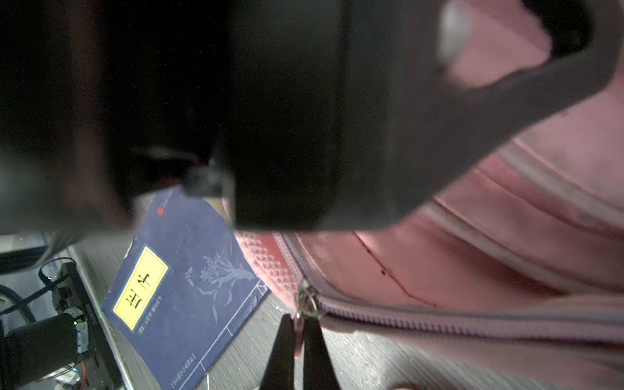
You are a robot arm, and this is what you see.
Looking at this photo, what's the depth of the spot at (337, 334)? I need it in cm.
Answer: 15.8cm
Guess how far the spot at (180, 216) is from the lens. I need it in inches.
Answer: 7.5in
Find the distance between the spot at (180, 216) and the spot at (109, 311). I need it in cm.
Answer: 15.4cm
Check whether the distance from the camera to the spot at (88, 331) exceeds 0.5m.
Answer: no
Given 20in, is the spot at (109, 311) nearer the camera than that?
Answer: yes
